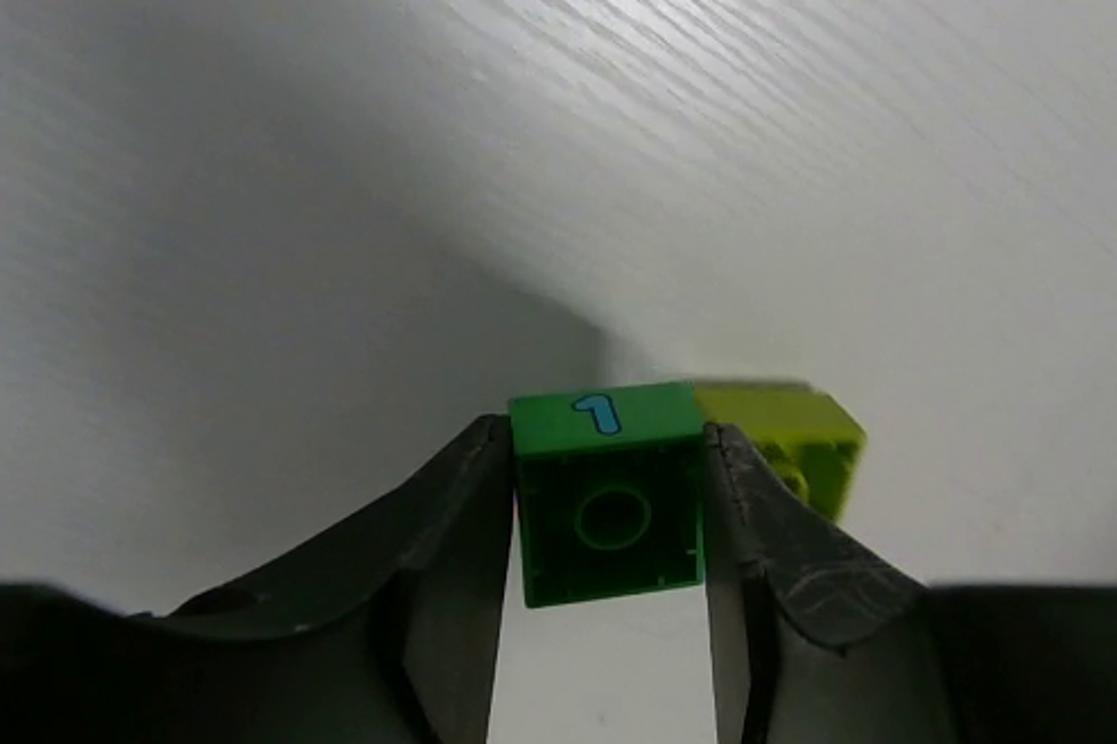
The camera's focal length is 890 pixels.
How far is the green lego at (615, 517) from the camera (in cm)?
14.8
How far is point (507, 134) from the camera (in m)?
0.154
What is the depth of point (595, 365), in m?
0.178
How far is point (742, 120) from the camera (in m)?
0.165
